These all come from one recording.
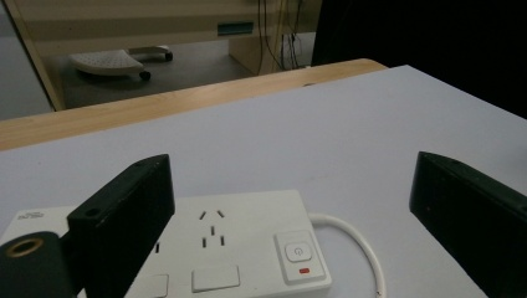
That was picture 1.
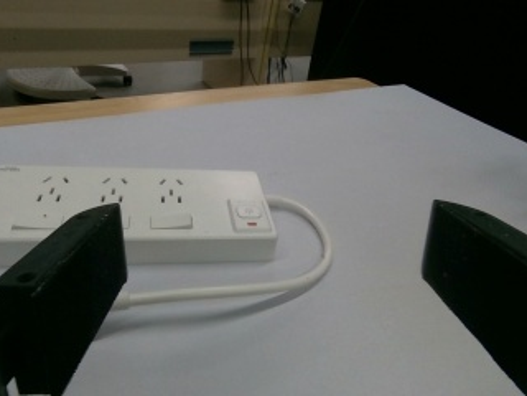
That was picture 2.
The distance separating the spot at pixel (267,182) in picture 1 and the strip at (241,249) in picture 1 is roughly 0.097 meters.
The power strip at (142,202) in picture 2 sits 0.263 meters from the camera.
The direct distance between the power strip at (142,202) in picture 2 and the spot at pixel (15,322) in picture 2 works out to 0.211 meters.
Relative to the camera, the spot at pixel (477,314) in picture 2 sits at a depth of 0.083 meters.
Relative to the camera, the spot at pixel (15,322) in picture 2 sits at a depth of 0.059 meters.
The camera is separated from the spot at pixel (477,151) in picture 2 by 0.513 meters.
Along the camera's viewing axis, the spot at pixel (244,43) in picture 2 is 1.649 meters out.
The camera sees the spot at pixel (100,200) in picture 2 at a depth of 0.256 meters.
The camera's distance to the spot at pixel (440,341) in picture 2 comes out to 0.245 meters.
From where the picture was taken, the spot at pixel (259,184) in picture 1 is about 0.272 meters away.
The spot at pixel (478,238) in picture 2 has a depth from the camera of 0.082 meters.
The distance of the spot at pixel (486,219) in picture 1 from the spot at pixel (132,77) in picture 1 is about 1.893 meters.
